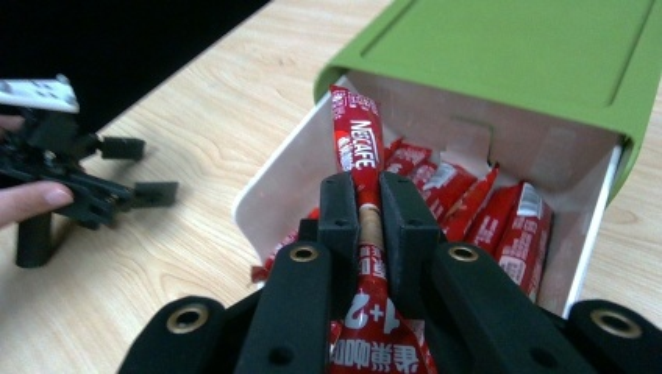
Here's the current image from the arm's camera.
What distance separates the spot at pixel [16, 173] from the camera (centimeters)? 24.4 cm
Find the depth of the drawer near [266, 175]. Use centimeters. 16.6 cm
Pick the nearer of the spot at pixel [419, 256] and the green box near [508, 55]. The spot at pixel [419, 256]
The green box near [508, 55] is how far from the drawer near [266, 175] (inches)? 5.2 in
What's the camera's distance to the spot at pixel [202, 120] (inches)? 15.4 in
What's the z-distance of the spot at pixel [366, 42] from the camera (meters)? 0.189 m
